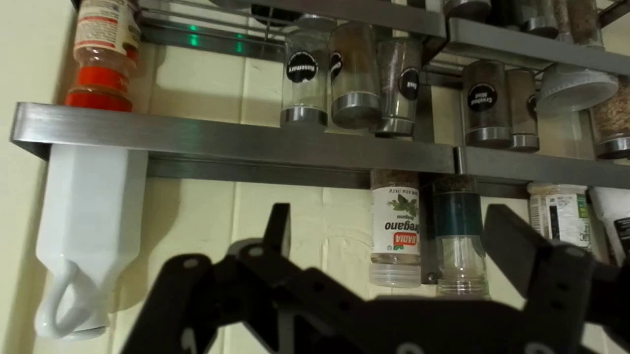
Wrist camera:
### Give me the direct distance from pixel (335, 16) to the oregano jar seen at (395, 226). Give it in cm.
18.4 cm

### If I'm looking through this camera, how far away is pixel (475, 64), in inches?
15.3 in

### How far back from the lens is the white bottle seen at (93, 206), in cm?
24.2 cm

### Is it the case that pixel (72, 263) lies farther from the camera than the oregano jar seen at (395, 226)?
No

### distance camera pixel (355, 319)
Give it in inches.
3.1 in

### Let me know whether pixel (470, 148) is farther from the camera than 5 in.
Yes

